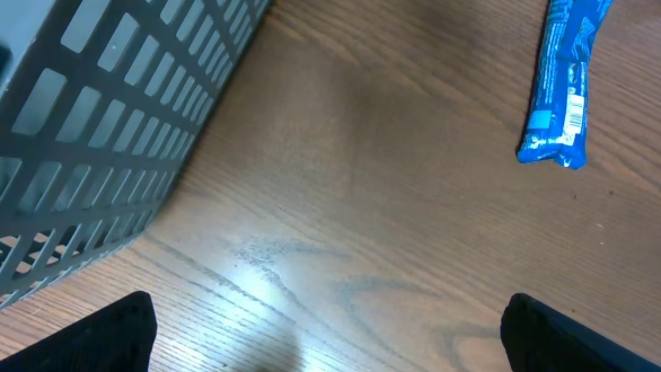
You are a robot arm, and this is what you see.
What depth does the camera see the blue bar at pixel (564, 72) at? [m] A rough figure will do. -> 0.35 m or so.
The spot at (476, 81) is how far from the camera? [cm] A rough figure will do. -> I'd estimate 38 cm.
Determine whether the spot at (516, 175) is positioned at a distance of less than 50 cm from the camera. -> Yes.
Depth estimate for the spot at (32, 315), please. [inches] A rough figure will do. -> About 14 in from the camera.
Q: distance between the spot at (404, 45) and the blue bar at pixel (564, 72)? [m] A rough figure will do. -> That's roughly 0.16 m.
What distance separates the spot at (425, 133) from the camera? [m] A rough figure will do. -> That's 0.38 m.
